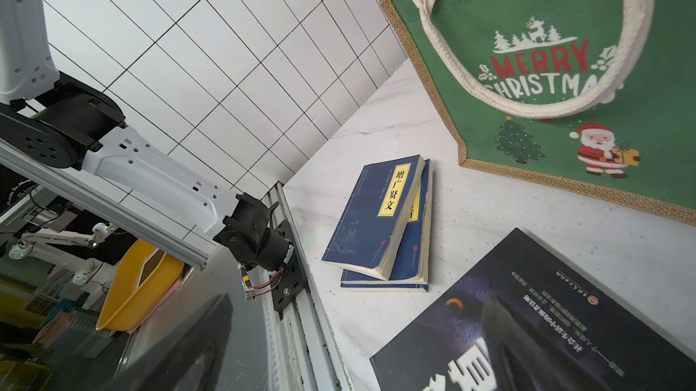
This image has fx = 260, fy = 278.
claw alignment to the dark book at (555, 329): right: 0.165 meters; down: 0.122 meters
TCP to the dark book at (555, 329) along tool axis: 0.071 meters
